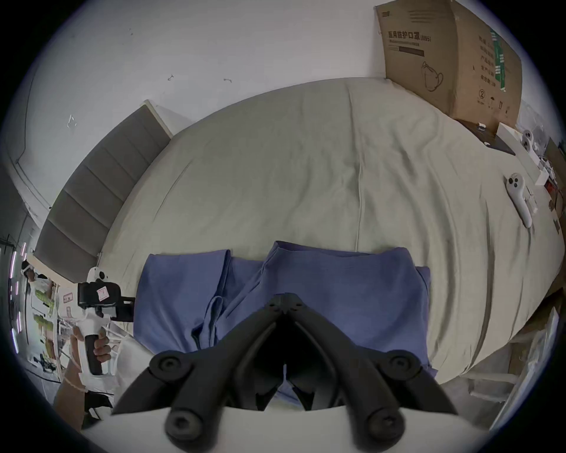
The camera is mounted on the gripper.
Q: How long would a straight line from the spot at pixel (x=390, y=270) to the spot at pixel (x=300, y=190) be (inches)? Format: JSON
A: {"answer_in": 6.9}
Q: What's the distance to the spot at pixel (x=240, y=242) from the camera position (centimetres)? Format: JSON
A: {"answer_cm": 24.0}
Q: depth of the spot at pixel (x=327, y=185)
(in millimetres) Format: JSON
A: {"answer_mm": 250}
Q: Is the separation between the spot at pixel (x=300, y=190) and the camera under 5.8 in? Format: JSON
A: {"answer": false}
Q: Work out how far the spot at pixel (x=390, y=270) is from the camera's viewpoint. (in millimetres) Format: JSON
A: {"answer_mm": 147}
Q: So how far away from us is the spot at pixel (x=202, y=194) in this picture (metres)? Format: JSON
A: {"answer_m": 0.340}
